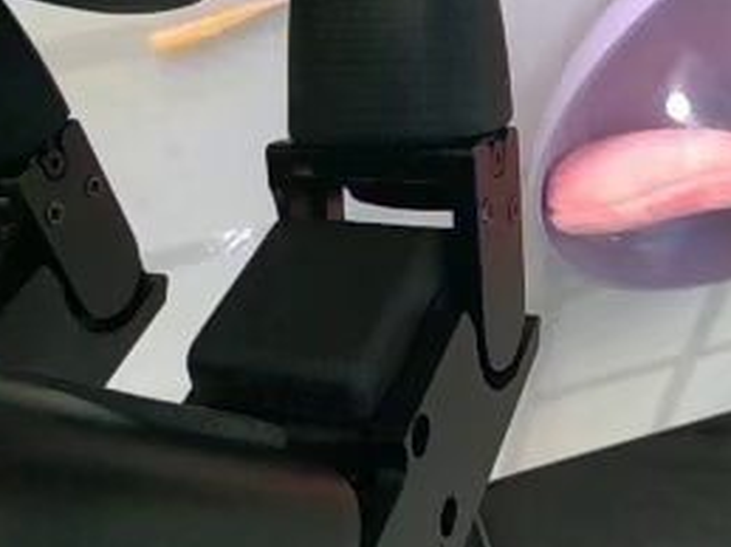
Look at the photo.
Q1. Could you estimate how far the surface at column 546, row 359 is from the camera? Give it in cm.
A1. Depth: 49.6 cm.

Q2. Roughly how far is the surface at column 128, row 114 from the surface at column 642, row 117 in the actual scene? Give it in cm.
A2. roughly 16.7 cm

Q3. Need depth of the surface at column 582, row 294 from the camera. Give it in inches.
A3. Looks like 18.1 in.

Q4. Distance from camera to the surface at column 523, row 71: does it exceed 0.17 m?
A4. yes

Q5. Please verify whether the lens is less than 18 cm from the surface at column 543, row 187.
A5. no

